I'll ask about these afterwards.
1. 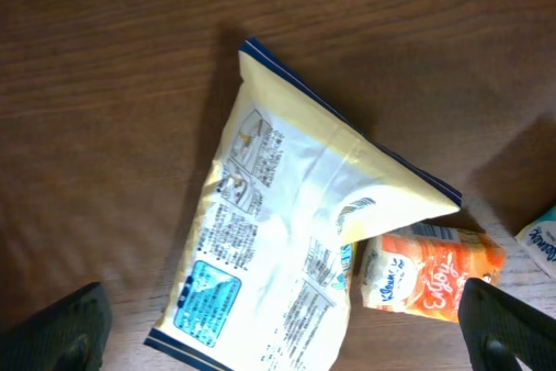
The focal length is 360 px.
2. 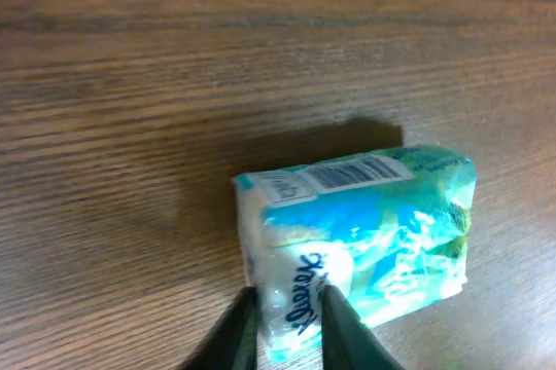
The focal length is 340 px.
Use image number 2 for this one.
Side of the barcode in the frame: right.
